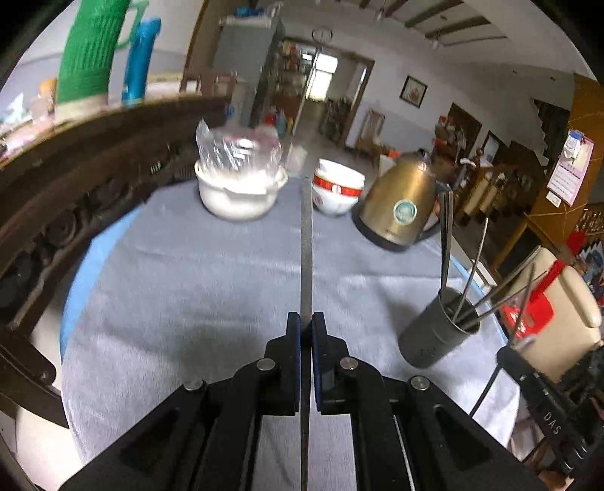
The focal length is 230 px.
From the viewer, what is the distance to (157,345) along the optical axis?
209 millimetres

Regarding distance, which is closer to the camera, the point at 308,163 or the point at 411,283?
the point at 411,283

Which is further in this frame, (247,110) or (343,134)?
(343,134)

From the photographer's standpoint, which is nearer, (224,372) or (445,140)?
(224,372)

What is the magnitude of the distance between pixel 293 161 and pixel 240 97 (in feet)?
3.79

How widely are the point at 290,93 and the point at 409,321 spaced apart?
450.6cm

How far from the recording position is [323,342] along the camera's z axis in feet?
0.31

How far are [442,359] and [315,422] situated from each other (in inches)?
9.24

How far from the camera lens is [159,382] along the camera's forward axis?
18.0 centimetres

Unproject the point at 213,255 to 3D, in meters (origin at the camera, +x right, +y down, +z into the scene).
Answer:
(-0.134, -0.005, 0.338)

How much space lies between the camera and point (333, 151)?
12.685ft

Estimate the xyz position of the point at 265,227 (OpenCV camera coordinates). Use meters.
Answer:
(-0.067, -0.060, 0.431)

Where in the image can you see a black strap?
(552, 422)

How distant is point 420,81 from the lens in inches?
120.09

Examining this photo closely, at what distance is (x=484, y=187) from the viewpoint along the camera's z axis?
232.8 centimetres

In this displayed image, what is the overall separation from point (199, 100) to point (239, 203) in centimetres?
39.2

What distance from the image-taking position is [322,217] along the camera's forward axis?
0.52m

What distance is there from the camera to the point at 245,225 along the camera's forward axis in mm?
419
